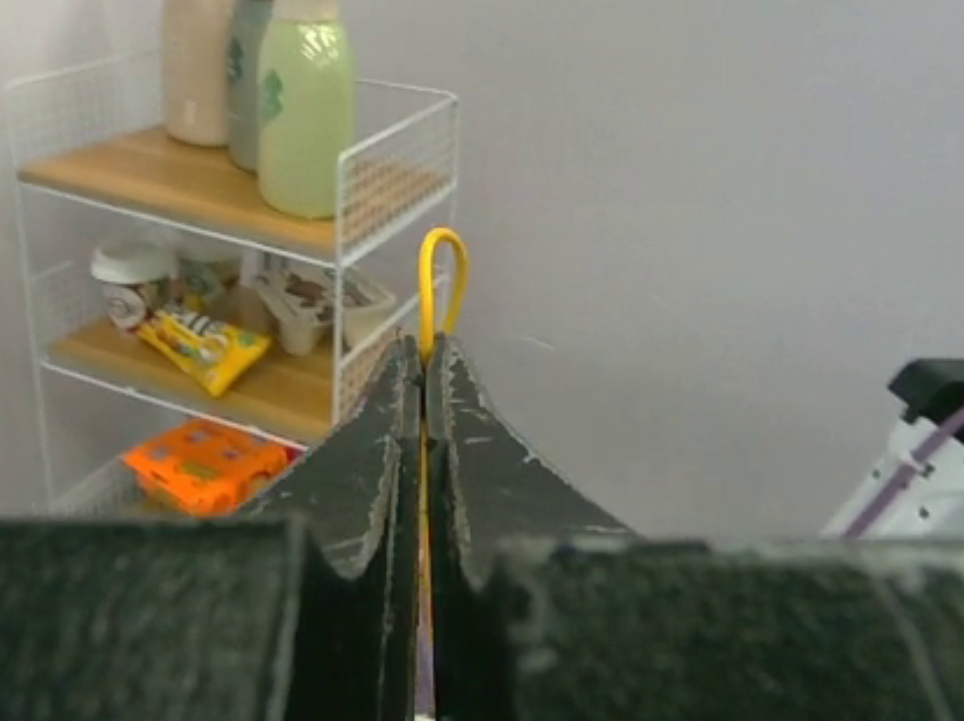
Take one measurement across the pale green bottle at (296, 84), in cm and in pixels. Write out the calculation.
Actual size ≈ 6.5 cm
Opposite edges: (259, 84), (352, 84)
Size in the image = 352 - 259 = 93 px
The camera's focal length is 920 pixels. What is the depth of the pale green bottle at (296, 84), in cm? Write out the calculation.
Distance from the camera = focal length × actual size / size in the image = 920 × 6.5 / 93 = 64.3 cm
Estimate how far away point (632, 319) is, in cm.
94.2
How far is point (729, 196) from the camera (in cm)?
85.7
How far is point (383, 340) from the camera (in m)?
0.794
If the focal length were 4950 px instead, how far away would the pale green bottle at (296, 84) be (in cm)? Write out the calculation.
Distance from the camera = focal length × actual size / size in the image = 4950 × 6.5 / 93 = 346.0 cm
